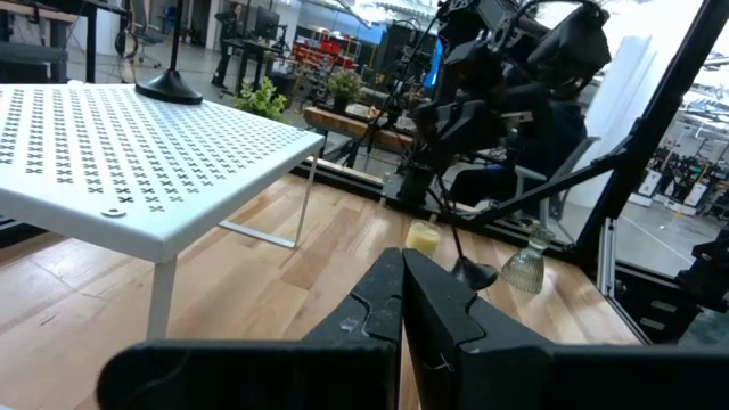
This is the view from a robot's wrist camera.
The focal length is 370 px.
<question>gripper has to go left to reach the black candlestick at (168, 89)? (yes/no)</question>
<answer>yes</answer>
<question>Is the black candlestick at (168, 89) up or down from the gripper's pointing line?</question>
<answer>Up.</answer>
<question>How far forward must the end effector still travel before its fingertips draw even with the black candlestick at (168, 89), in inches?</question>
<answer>12.7 in forward.</answer>
